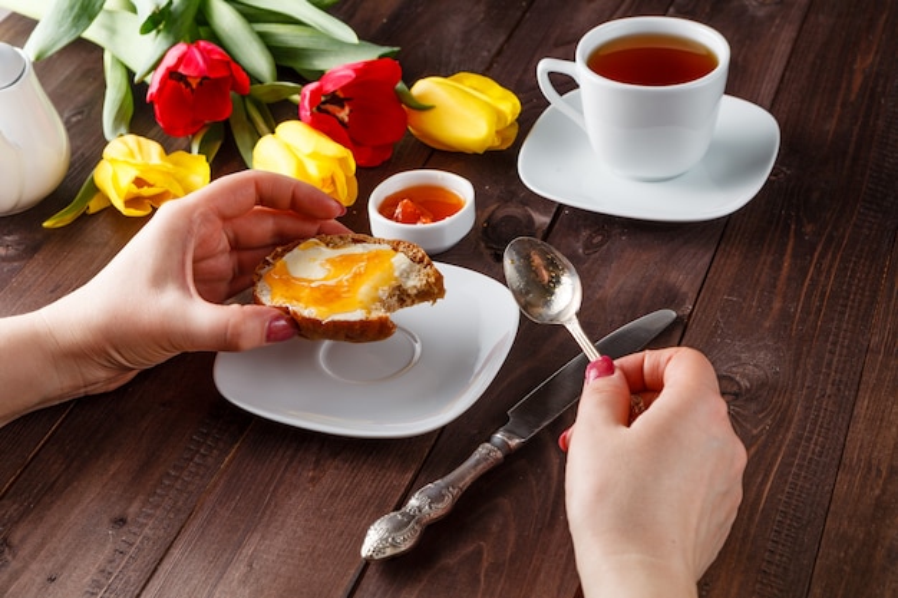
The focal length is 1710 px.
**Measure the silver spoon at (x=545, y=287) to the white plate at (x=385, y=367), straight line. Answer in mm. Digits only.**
92

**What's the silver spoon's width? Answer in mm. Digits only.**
33

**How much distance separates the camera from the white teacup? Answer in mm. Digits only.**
878

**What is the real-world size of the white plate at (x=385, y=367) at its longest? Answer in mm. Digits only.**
140

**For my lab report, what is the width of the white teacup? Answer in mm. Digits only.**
95

